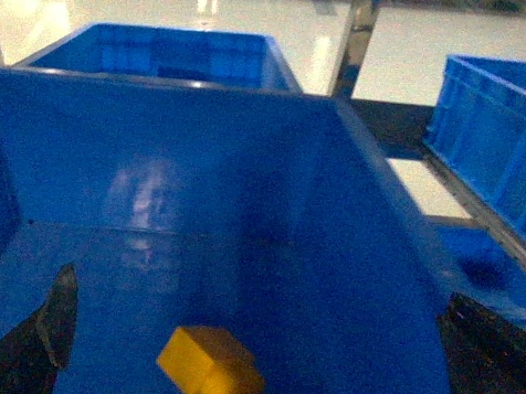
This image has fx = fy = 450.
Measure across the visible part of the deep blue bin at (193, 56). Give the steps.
Actual size ≈ 33.5 cm
Edge pixels: (52, 44), (287, 64)
Size in pixels = sqrt((287 - 52)^2 + (64 - 44)^2) = 236 px
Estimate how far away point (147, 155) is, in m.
0.448
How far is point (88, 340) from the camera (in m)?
0.375
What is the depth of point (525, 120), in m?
0.587
